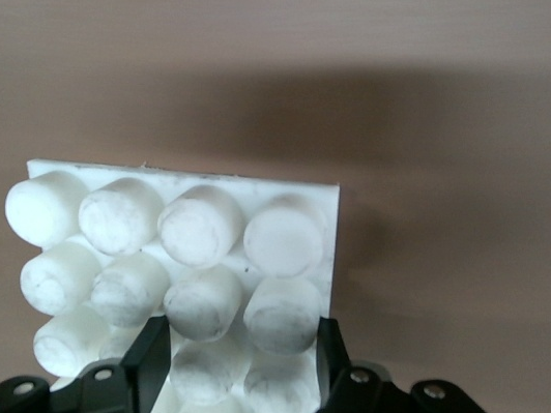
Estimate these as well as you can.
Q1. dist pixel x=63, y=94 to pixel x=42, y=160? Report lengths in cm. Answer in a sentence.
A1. Measured in 3D, the distance from pixel x=63, y=94 to pixel x=42, y=160 is 2.6 cm.

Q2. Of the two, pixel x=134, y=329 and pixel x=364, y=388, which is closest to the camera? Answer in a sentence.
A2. Measured from the camera, the closer of pixel x=134, y=329 and pixel x=364, y=388 is pixel x=364, y=388.

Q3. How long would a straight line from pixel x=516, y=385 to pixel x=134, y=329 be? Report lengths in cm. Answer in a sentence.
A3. The vector from pixel x=516, y=385 to pixel x=134, y=329 has a length of 14.3 cm.

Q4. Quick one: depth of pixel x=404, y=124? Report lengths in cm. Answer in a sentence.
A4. Relative to the camera, pixel x=404, y=124 sits at a depth of 12.8 cm.

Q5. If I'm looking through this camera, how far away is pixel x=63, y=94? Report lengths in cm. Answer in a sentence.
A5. The distance from the camera to pixel x=63, y=94 comes out to 14.7 cm.

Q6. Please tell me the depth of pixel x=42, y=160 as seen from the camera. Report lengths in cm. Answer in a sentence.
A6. Looking through the camera, pixel x=42, y=160 is about 14.7 cm away.

